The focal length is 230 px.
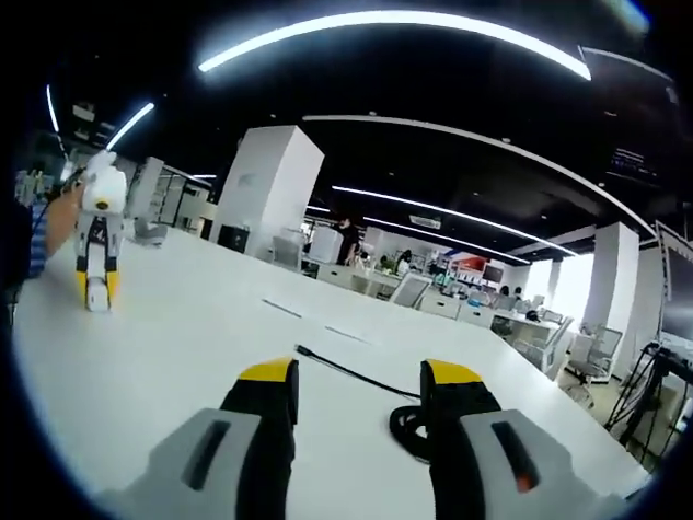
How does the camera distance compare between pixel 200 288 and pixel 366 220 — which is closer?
pixel 200 288

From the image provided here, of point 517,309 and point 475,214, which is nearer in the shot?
point 517,309

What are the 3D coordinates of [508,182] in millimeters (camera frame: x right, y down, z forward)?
(2546, -1253, 2851)

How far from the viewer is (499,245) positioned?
4479 millimetres

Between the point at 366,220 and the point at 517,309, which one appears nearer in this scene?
the point at 517,309

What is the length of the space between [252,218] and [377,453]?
326.8cm

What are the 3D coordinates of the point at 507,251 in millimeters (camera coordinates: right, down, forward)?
(3763, -219, 4473)

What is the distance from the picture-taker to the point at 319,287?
965 millimetres

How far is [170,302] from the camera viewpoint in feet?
1.045

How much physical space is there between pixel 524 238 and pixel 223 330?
5834 millimetres

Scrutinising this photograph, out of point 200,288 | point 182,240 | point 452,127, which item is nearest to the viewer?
point 200,288

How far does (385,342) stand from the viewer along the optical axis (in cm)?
47.6

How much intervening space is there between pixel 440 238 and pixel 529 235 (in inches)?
86.37

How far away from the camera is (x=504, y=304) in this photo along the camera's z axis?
9.168 feet

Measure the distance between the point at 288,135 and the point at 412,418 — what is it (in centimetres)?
360.3

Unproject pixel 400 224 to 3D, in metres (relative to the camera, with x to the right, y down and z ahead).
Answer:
(1.163, -0.765, 4.896)

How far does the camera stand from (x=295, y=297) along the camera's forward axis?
671 millimetres

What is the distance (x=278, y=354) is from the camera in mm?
301

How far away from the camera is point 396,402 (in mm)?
244

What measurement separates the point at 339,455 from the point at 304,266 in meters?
2.778

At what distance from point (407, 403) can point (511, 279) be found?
18.459ft

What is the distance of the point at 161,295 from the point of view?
32.9 cm

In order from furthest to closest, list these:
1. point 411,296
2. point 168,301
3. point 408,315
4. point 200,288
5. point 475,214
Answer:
point 475,214 → point 411,296 → point 408,315 → point 200,288 → point 168,301
